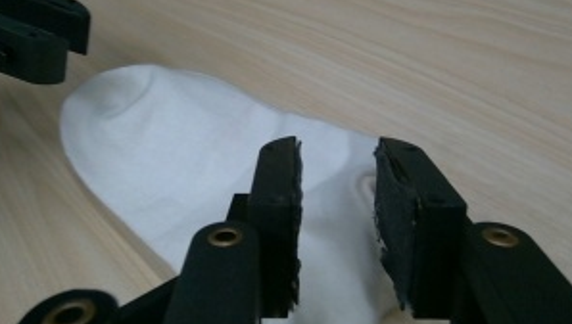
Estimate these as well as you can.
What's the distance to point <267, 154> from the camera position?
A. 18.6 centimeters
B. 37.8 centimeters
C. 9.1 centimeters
C.
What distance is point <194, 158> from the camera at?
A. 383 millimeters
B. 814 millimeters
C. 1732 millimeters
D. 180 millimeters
D.
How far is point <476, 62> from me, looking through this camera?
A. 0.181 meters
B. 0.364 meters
A.
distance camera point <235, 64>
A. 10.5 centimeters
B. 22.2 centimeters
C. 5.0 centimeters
B.
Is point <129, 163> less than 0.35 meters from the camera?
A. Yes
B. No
A.
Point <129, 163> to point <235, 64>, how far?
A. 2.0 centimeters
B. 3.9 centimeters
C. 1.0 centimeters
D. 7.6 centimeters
D.
